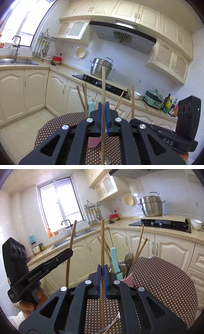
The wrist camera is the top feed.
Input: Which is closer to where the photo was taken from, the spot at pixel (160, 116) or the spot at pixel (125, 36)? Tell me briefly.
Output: Closer: the spot at pixel (160, 116)
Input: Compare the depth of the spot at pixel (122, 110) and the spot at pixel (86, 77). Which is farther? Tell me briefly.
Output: That's the spot at pixel (86, 77).
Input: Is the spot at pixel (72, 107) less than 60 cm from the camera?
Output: no
